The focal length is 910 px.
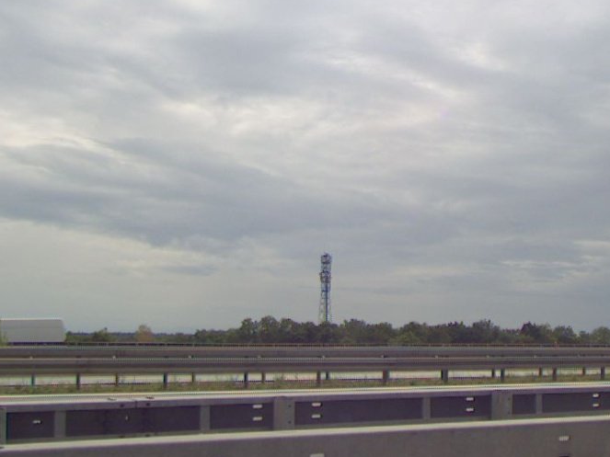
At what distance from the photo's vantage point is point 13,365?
19573 millimetres

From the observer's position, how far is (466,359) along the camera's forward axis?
24.8m

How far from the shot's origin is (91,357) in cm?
2019

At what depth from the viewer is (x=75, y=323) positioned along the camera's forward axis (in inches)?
1840

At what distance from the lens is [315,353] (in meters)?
22.7

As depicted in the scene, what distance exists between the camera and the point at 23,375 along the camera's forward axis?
21.7 meters

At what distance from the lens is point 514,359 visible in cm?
2566

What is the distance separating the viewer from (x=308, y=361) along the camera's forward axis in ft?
74.2
